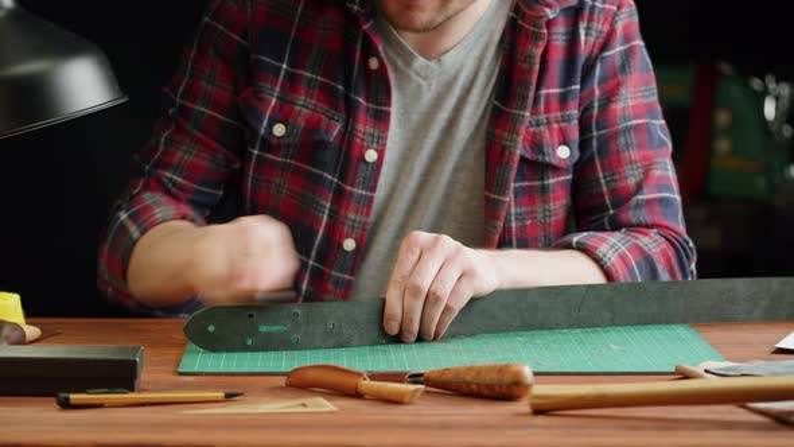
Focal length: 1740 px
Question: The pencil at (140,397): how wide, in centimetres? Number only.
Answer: 0.9

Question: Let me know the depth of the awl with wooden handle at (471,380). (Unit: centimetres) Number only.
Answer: 136.8

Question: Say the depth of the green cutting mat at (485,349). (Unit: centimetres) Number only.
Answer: 155.2

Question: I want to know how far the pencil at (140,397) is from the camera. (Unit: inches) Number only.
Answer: 53.1

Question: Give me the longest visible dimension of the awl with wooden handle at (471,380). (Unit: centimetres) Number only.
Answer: 12.8

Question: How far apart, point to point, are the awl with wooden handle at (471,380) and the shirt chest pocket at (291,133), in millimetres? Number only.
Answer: 602

